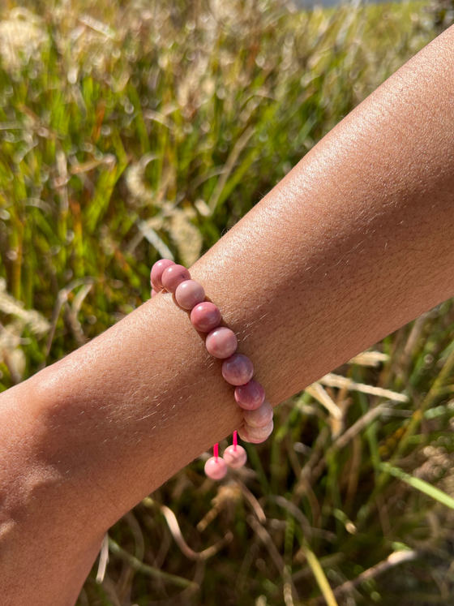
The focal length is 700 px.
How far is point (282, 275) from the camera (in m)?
0.24
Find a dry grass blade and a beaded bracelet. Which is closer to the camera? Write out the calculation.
Dry grass blade: at (361, 388), depth ~ 36.5 cm
Beaded bracelet: at (229, 366), depth ~ 23.5 cm
Comparison: 23.5 < 36.5
Answer: beaded bracelet
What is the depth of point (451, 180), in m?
0.22
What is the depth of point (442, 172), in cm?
22.1
